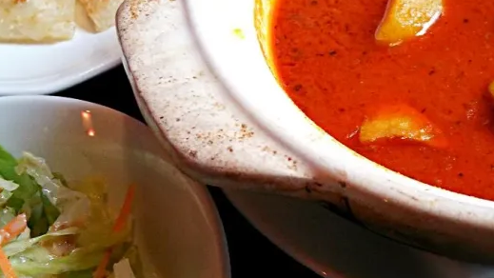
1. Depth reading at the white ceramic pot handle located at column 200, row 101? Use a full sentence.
The camera sees the white ceramic pot handle located at column 200, row 101 at a depth of 10.2 in.
